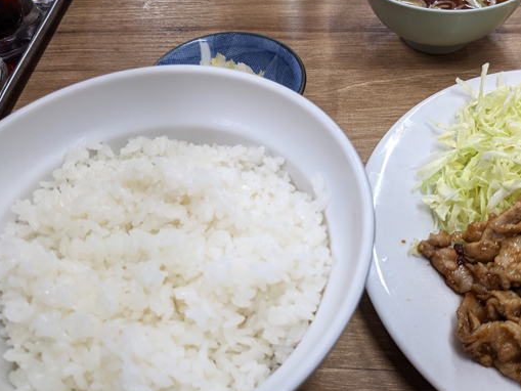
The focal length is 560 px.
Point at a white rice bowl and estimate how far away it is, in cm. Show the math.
Location: (157, 285)
Endpoints: (6, 355), (326, 202)
Span in the image = sqrt((326 - 6)^2 + (355 - 202)^2) = 355 px
Physical span: about 14.1 cm
Depth = focal length * physical span / span in the image = 560 * 14.1 / 355 = 22.2 cm
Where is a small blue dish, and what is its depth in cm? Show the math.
Location: (247, 54)
Endpoints: (169, 51), (304, 67)
Span in the image = sqrt((304 - 169)^2 + (67 - 51)^2) = 136 px
Physical span: about 8.4 cm
Depth = focal length * physical span / span in the image = 560 * 8.4 / 136 = 34.6 cm
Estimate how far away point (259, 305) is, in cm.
22.4
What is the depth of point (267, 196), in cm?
25.1
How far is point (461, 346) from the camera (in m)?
0.247
